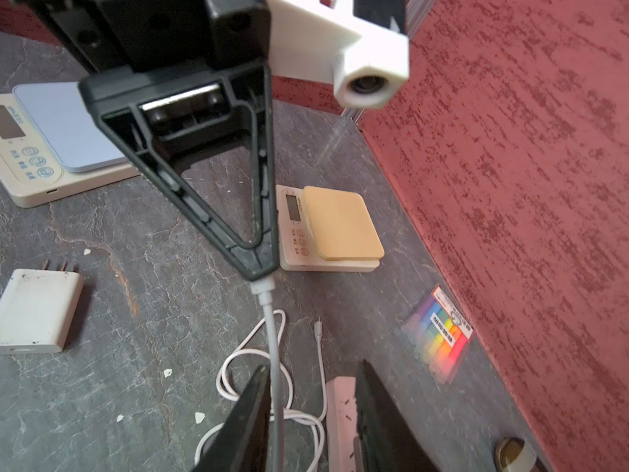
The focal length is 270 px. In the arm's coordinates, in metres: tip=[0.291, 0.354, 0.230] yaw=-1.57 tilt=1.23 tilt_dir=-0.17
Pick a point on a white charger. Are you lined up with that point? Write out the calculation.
White charger: at (30, 321)
Going straight down, the gripper lands at: (203, 441)
Gap right in the picture ≈ -0.155 m
Gap up in the picture ≈ 0.061 m
Picture right, in the arm's axes = (cos(yaw), sin(yaw)) = (cos(-1.57), sin(-1.57)) = (0.001, -1.000)
Picture up, in the arm's axes = (-sin(yaw), cos(yaw)) = (1.000, 0.001)
Move = gap right × picture right + gap up × picture up = -0.155 × (0.001, -1.000) + 0.061 × (1.000, 0.001) = (0.061, 0.155) m
Target = tip + move = (0.291, 0.354) + (0.061, 0.155) = (0.352, 0.509) m
Distance to move = √(0.061² + 0.155²) = 0.167 m
Lined up (within 0.02 m)? 0.167 ≥ 0.02, so no
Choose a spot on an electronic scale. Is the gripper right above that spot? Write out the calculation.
Electronic scale: at (46, 150)
Going straight down, the gripper lands at: (203, 441)
Gap right in the picture ≈ -0.234 m
Gap up in the picture ≈ 0.223 m
Picture right, in the arm's axes = (cos(yaw), sin(yaw)) = (cos(-1.57), sin(-1.57)) = (0.001, -1.000)
Picture up, in the arm's axes = (-sin(yaw), cos(yaw)) = (1.000, 0.001)
Move = gap right × picture right + gap up × picture up = -0.234 × (0.001, -1.000) + 0.223 × (1.000, 0.001) = (0.223, 0.234) m
Target = tip + move = (0.291, 0.354) + (0.223, 0.234) = (0.514, 0.588) m
Distance to move = √(0.223² + 0.234²) = 0.323 m
Lined up (within 0.02 m)? 0.323 ≥ 0.02, so no
